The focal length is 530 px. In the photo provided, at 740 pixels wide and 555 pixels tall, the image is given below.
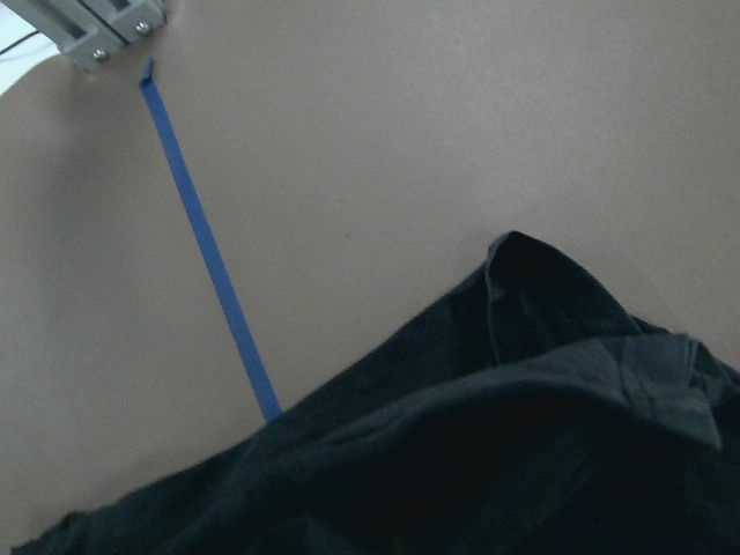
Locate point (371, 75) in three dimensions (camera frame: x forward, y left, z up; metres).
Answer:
(0.296, 0.000, 0.111)

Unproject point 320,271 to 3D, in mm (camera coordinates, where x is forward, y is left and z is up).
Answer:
(279, 26, 2)

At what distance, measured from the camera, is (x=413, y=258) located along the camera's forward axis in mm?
267

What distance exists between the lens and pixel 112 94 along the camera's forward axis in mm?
340

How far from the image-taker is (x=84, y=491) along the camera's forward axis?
28.6 centimetres

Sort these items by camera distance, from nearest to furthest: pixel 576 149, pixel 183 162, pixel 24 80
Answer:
pixel 576 149 < pixel 183 162 < pixel 24 80

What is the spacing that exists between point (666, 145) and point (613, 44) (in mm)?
59

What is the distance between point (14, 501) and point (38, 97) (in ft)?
0.833

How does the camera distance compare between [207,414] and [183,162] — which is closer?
[207,414]

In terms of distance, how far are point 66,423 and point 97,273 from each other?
8.6cm

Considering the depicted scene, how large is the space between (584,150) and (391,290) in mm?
115

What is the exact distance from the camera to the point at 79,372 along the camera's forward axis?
30.4cm

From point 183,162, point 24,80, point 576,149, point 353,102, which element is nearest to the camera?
point 576,149

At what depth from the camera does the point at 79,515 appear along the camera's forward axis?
0.924 feet

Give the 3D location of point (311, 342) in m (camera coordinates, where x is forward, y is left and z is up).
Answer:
(0.272, 0.030, -0.034)

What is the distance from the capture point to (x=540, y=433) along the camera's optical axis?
0.664ft

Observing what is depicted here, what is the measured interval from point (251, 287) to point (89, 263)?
0.356 feet

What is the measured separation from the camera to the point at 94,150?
336mm

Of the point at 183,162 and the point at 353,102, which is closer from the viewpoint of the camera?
the point at 353,102

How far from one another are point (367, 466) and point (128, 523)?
13.3 cm

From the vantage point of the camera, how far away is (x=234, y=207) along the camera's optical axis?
301mm

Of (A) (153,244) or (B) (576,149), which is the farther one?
(A) (153,244)

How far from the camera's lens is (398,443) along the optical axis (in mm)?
207
